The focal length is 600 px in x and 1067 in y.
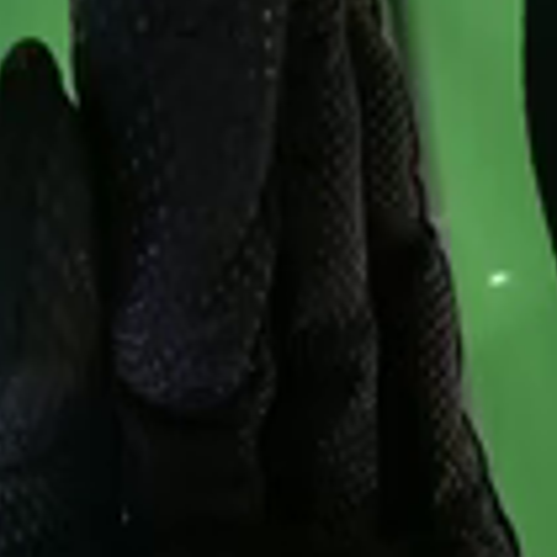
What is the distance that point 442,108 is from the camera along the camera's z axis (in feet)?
4.051

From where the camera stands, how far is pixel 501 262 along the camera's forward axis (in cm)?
130.2

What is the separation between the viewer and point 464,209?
127.8 centimetres

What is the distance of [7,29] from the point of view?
1.218m

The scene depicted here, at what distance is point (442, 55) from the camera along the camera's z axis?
47.77 inches

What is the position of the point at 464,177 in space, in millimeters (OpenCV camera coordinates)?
(384, -120, 1265)

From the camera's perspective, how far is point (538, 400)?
1361mm

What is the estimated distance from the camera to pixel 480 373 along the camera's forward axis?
53.23 inches

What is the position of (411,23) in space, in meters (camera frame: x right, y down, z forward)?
(0.088, -0.096, 0.401)

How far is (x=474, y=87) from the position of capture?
1.227 meters

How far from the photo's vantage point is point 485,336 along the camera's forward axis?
1336 mm
